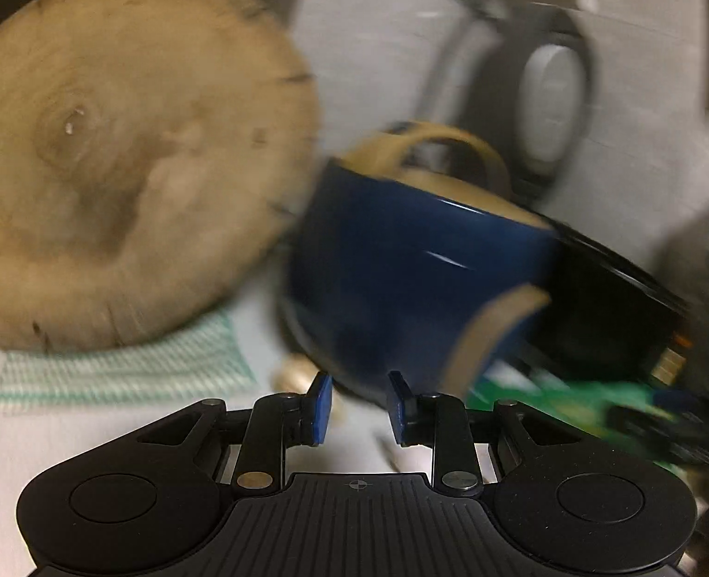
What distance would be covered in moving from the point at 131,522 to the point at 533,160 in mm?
544

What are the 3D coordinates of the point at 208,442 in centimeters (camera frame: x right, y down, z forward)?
(-3.6, 3.8, 7.4)

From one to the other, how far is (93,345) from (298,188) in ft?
0.71

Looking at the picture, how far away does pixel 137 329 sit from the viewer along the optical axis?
23.9 centimetres

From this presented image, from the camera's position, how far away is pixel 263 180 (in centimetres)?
26.2

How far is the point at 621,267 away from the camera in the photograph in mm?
430

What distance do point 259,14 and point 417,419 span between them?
30.9cm

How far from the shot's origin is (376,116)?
37.5 cm

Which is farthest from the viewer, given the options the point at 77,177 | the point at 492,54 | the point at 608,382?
the point at 492,54

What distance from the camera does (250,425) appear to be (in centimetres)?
8.1

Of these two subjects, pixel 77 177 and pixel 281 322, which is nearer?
pixel 77 177

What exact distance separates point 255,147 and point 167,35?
0.413 ft

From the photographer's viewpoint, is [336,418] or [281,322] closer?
[336,418]

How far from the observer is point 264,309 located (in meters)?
0.36

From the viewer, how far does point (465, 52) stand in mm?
377

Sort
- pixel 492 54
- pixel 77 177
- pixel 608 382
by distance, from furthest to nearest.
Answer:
1. pixel 492 54
2. pixel 608 382
3. pixel 77 177

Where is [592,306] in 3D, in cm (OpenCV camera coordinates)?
(26.0, 1.9, 31.4)

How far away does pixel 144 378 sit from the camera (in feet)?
0.71

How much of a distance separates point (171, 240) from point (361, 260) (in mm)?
146

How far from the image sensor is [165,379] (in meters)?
0.23

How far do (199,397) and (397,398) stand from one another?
0.621ft

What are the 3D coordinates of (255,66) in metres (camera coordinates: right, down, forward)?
(-0.079, -0.178, 0.229)

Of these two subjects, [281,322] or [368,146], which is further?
[281,322]
